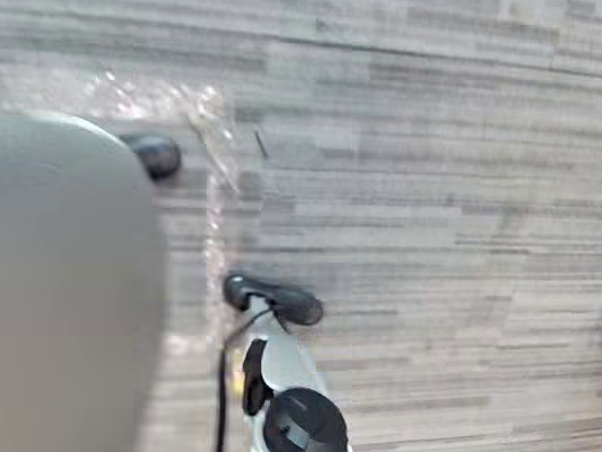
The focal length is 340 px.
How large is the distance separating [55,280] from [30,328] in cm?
1.9

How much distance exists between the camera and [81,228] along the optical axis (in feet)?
0.476

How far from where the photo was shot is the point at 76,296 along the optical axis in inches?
5.41

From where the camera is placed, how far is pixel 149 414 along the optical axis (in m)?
0.183

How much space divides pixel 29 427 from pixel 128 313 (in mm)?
70

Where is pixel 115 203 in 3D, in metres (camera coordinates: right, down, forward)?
(-0.061, -0.007, 0.112)

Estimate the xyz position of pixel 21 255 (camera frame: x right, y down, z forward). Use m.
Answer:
(-0.107, 0.011, 0.128)

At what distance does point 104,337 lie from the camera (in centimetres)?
14.4

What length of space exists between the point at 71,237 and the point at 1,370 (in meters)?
0.054

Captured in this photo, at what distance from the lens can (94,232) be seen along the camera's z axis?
5.51 inches

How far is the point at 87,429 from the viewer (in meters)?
0.136

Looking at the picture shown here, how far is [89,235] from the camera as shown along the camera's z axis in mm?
146

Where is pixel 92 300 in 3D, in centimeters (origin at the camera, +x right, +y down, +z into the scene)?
(-8.9, 3.2, 14.2)

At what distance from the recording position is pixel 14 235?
129 millimetres

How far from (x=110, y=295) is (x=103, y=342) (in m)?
0.021

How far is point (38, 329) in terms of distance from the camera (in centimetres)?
12.6
